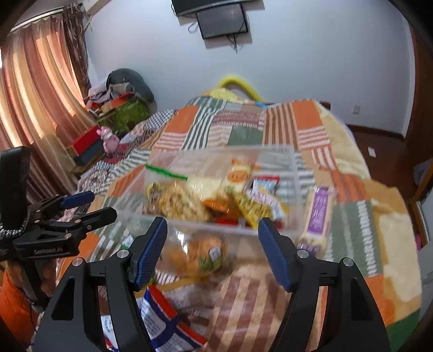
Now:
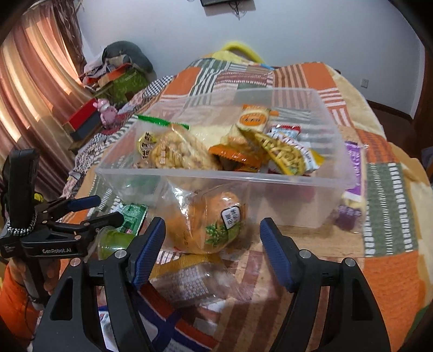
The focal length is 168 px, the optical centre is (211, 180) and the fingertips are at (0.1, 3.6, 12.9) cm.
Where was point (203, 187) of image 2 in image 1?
[198, 233]
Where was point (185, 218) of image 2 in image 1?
[185, 253]
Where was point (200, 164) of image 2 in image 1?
[196, 214]
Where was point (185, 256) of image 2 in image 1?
[184, 278]
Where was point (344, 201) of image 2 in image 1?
[306, 240]
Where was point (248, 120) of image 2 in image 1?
[234, 177]
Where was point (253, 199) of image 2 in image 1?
[231, 242]
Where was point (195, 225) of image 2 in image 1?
[192, 258]
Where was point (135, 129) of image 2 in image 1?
[144, 177]
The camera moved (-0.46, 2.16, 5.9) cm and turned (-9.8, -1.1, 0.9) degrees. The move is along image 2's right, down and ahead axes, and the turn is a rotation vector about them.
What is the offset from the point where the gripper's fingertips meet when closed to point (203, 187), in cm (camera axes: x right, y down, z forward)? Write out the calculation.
Match in image 1: (198, 233)
Lens distortion: too large to triangulate
Depth ~ 11.6 cm
Right of the camera = (x - centre x) * depth / focal length = (203 - 211) * 11.6 / 168 = -0.6 cm
Down from the camera = (y - centre y) * depth / focal length = (187 - 180) * 11.6 / 168 = 0.5 cm
Offset = (right, down, depth) - fingertips = (-0.6, 0.5, 11.6) - (0.1, 3.6, 12.9) = (-0.7, -3.1, -1.3) cm
Between the fingers? no
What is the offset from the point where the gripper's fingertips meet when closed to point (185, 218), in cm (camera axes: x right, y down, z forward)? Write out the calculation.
Match in image 1: (185, 253)
Lens distortion: small
Corrected for the turn = (185, 253) rotated by (9.8, 1.1, -0.9) degrees = (191, 221)
Disparity in x = 191 - 185 = 6 px, too small to triangulate
Depth ~ 11.4 cm
Right of the camera = (x - centre x) * depth / focal length = (185 - 211) * 11.4 / 168 = -1.8 cm
Down from the camera = (y - centre y) * depth / focal length = (218 - 180) * 11.4 / 168 = 2.6 cm
Offset = (right, down, depth) - fingertips = (-1.8, 2.6, 11.4) - (0.1, 3.6, 12.9) = (-1.9, -1.0, -1.5) cm
Between the fingers? maybe
